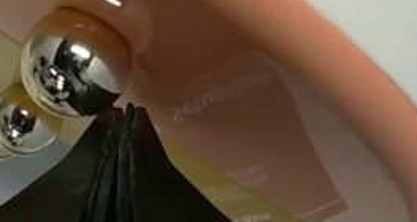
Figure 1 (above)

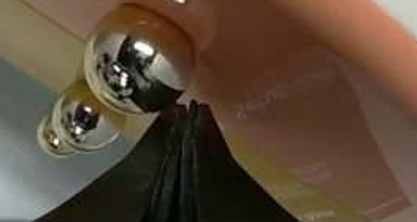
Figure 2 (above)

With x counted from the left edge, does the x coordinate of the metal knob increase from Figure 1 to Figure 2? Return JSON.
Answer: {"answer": "yes"}
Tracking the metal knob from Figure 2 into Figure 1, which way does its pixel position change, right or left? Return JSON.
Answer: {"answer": "left"}
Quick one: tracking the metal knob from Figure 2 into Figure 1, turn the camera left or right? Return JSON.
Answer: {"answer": "left"}
